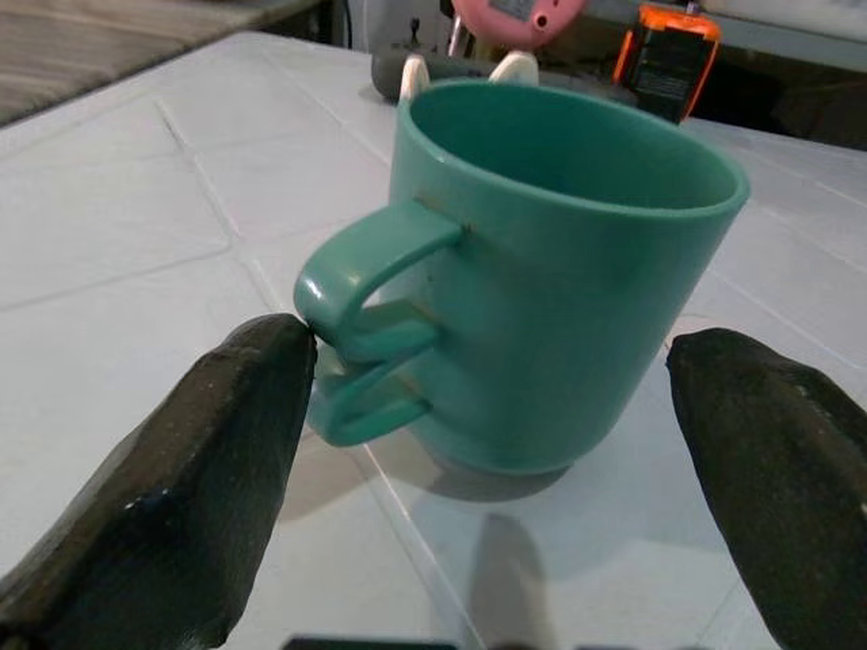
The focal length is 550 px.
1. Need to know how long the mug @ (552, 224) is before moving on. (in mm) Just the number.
110
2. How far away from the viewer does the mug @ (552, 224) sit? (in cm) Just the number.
9.8
